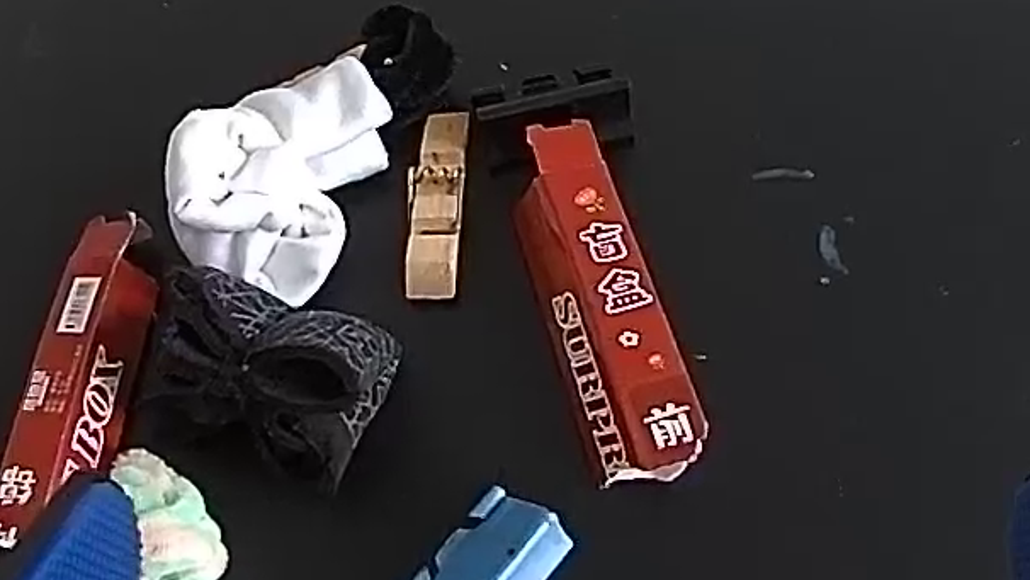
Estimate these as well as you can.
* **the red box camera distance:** 22 cm
